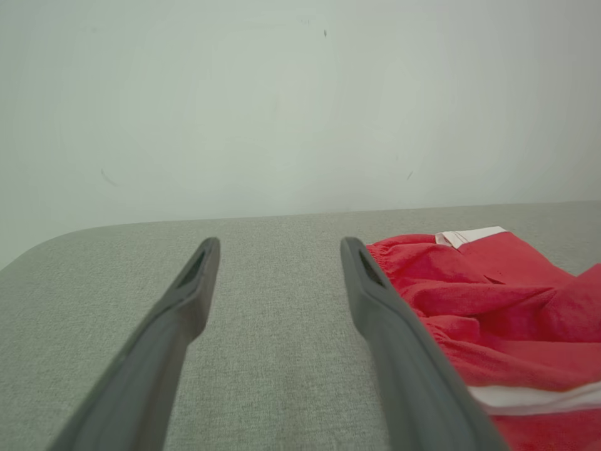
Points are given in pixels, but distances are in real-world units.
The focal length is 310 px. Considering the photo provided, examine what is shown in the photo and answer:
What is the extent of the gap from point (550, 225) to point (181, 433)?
456 millimetres

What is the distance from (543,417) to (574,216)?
0.389 m

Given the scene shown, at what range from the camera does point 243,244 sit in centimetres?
34.0

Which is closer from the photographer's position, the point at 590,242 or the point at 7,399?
the point at 7,399

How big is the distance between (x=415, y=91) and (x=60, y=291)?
573mm

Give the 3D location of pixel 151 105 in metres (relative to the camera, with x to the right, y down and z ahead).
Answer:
(-0.245, -0.197, 0.474)

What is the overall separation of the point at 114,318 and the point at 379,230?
290 mm

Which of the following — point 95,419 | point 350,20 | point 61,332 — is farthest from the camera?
point 350,20

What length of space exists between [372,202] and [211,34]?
402mm

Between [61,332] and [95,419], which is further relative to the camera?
[61,332]

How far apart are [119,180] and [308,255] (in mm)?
404

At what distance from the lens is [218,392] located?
0.618 feet

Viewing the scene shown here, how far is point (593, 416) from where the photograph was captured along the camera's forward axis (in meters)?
0.153

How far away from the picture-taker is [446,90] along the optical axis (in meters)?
0.531

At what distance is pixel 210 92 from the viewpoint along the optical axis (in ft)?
1.568

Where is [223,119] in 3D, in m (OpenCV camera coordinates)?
(-0.130, -0.179, 0.499)

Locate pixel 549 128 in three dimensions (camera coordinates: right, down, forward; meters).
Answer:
(0.467, -0.182, 0.589)

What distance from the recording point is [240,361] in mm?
207

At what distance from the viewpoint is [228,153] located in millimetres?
524

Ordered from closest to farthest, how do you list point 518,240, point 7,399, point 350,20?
1. point 7,399
2. point 518,240
3. point 350,20

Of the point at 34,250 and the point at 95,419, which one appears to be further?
the point at 34,250

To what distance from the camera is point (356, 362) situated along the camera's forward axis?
20.8 centimetres

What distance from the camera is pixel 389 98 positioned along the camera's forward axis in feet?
1.716
